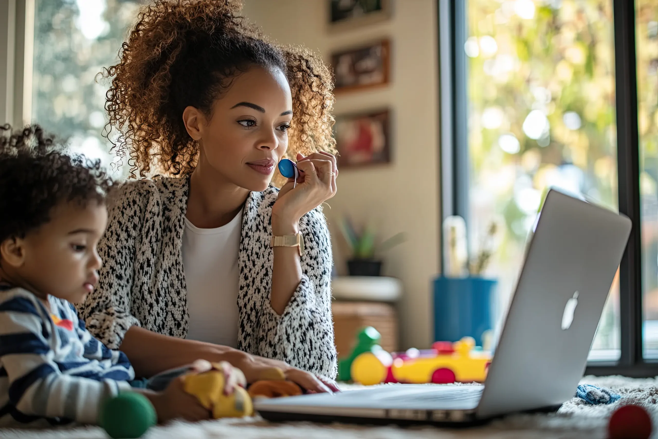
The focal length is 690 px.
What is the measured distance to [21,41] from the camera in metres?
2.99

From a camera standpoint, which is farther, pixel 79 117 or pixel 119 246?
pixel 79 117

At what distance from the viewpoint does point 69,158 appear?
97cm

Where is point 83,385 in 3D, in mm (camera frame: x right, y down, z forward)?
(-297, 201, 830)

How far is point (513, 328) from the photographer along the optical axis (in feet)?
2.52

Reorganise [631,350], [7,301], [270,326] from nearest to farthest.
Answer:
[7,301]
[270,326]
[631,350]

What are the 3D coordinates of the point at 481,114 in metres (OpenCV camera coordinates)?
(0.82, -0.57, 3.70)

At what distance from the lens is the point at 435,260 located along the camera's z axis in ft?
11.9

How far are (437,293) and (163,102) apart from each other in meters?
2.06

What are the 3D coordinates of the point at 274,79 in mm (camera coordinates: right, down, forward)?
(-119, -304, 1485)

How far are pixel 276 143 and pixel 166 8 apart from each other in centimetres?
50

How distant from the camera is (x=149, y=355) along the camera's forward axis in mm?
1217

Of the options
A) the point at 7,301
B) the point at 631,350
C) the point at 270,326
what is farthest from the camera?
the point at 631,350

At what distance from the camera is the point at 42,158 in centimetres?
93

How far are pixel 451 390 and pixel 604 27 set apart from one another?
9.18ft

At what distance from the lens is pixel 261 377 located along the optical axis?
1.04m

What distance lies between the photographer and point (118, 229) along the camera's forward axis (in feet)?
4.64

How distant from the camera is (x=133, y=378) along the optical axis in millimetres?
1062

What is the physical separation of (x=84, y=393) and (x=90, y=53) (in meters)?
2.93

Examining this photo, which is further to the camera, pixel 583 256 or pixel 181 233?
pixel 181 233

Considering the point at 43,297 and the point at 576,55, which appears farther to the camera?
the point at 576,55

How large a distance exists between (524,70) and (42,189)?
3101 mm

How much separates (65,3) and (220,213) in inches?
88.0
